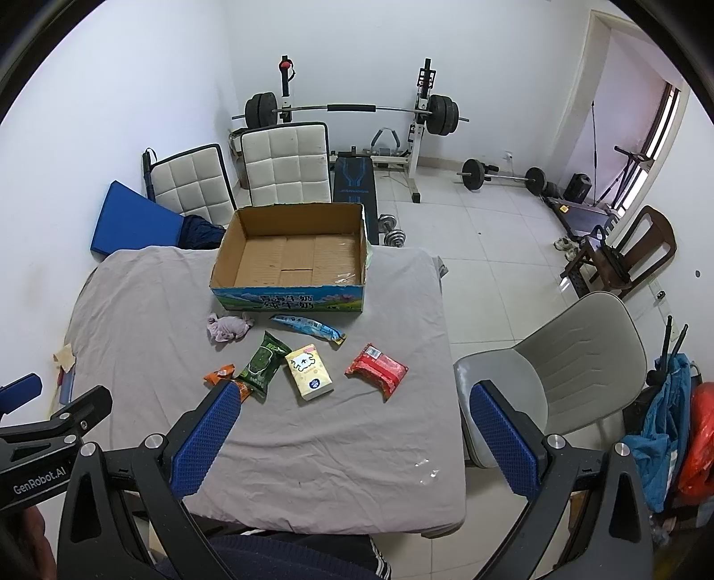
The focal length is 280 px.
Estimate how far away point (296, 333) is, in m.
0.580
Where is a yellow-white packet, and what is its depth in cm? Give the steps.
Position in the image: (308, 371)
Edges: (298, 349), (319, 395)
Size in pixels = sqrt((319 - 298)^2 + (395 - 349)^2) = 51 px
Actual size ≈ 9.7 cm
Distance = focal length * actual size / size in pixels = 280 * 9.7 / 51 = 53.3 cm
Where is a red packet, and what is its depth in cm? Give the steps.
Position in the image: (377, 367)
Edges: (356, 357), (398, 385)
Size in pixels = sqrt((398 - 356)^2 + (385 - 357)^2) = 50 px
Actual size ≈ 9.9 cm
Distance = focal length * actual size / size in pixels = 280 * 9.9 / 50 = 55.4 cm
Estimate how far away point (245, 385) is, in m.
0.495
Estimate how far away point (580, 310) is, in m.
0.635
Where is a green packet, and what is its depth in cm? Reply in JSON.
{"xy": [263, 366], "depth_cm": 49.9}
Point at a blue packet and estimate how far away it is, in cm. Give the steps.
Position in the image: (308, 329)
Edges: (273, 316), (345, 338)
Size in pixels = sqrt((345 - 273)^2 + (338 - 316)^2) = 75 px
Actual size ≈ 16.3 cm
Distance = focal length * actual size / size in pixels = 280 * 16.3 / 75 = 60.9 cm
